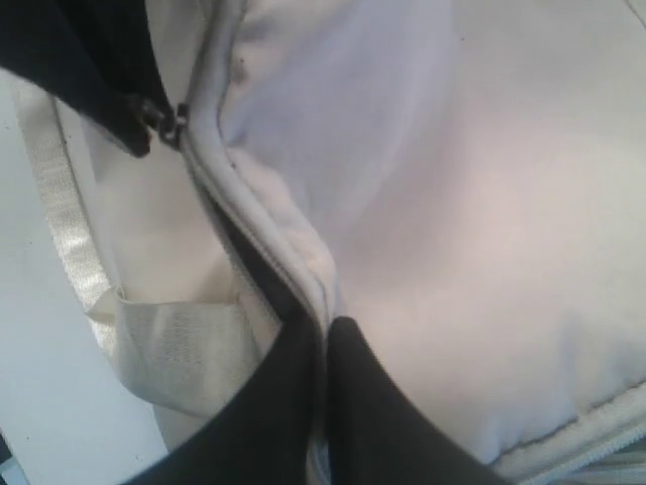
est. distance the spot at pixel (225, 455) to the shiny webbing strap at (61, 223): 24.9 cm
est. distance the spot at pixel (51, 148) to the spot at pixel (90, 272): 7.0 cm
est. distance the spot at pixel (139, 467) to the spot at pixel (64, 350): 8.0 cm
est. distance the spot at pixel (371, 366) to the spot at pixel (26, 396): 26.3 cm
